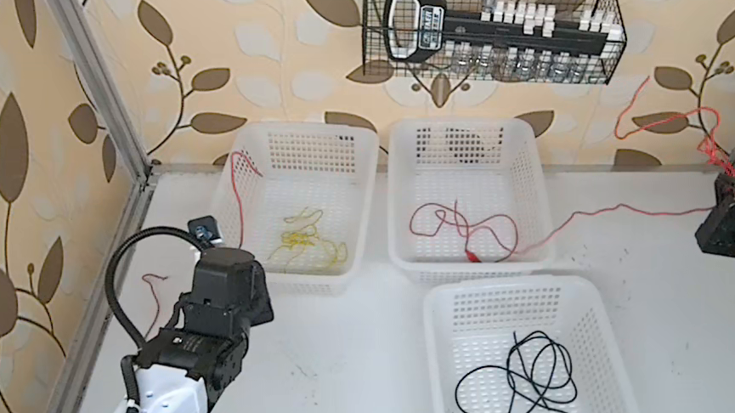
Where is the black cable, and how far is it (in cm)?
(535, 375), 93.3 cm
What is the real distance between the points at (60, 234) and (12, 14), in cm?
33.1
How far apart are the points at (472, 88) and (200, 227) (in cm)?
59.0
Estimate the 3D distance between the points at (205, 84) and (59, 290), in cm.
42.1
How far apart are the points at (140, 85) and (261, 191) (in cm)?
28.3
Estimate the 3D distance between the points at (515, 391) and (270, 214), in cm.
55.2
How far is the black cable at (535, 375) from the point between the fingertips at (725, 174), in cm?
40.1
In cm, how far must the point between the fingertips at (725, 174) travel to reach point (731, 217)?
10.8
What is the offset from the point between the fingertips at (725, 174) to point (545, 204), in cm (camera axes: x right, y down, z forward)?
-11.9, 1.7, 33.9
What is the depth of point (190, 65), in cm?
108.8
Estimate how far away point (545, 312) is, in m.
0.967
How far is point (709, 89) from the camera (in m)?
1.111
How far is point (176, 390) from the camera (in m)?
0.548
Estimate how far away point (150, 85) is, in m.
1.117
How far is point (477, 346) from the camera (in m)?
0.980
